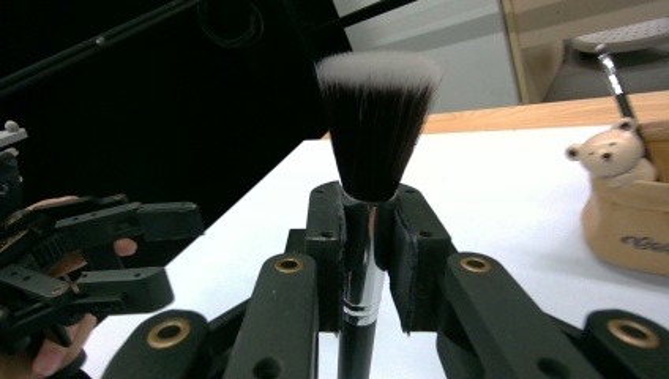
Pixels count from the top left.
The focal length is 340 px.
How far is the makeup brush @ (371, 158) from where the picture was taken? Its depth is about 8.0 cm.
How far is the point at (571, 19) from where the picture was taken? Its depth is about 118.1 cm.
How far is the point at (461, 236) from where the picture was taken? Its depth is about 31.6 cm.
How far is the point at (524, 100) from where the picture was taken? Its depth is about 143.1 cm.
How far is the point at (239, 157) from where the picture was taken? Its depth is about 142.3 cm.
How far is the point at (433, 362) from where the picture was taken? Its depth is about 23.7 cm.
